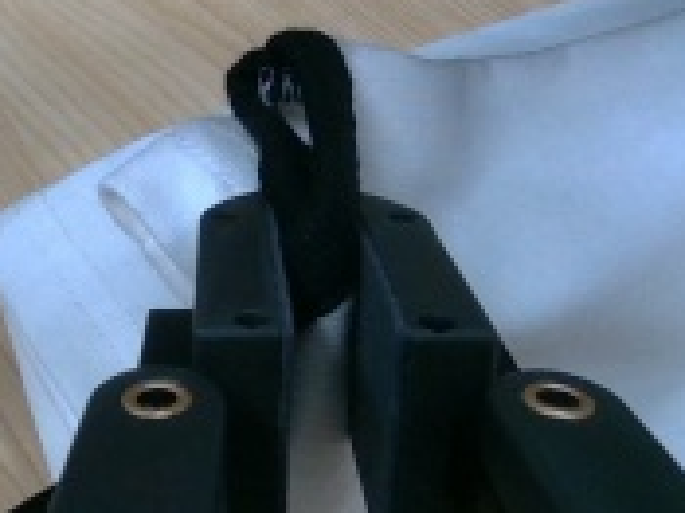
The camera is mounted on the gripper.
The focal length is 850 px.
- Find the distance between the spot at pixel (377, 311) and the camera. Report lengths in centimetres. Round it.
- 8 centimetres
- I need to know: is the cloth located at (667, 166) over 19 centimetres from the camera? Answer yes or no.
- No
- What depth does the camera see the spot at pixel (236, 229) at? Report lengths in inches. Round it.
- 4 inches
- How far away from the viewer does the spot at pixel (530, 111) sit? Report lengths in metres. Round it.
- 0.12 metres
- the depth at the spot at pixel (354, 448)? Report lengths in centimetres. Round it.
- 9 centimetres
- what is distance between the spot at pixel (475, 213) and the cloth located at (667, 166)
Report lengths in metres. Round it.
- 0.03 metres
